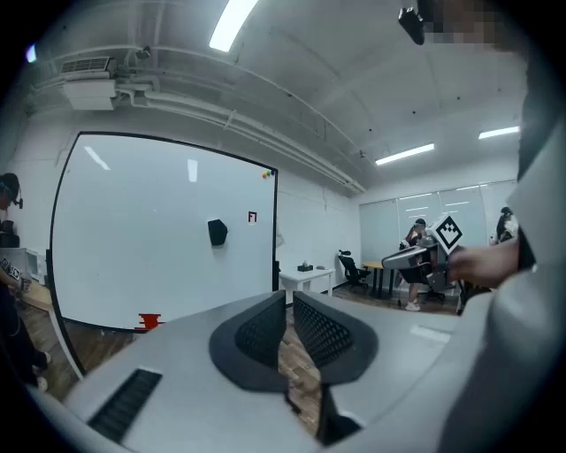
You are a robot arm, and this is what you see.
Tell me the distance between the spot at pixel <178, 279> and the spot at pixel <284, 193>.
1. 1.44 m 2. 2.21 m
2
The spot at pixel <283, 269> is how far from the camera?
1. 2.30 m 2. 4.93 m 3. 1.08 m 4. 10.54 m
1
I'd like to know the distance between the spot at pixel <326, 216> and the spot at pixel <309, 165>.
1. 2.05 m 2. 1.30 m
2
Compared to the spot at pixel <178, 279>, how much farther from the lens is the spot at pixel <309, 165>?
1. 2.84 m 2. 6.07 m 3. 1.94 m 4. 4.15 m
3
Give an estimate of the distance between the spot at pixel <389, 272> and the spot at pixel <324, 125>.
1. 19.59 m 2. 11.22 m 3. 6.43 m 4. 3.68 m
4
The spot at pixel <326, 216> or the spot at pixel <324, 125>: which one is farther away from the camera?
1. the spot at pixel <324, 125> 2. the spot at pixel <326, 216>
2
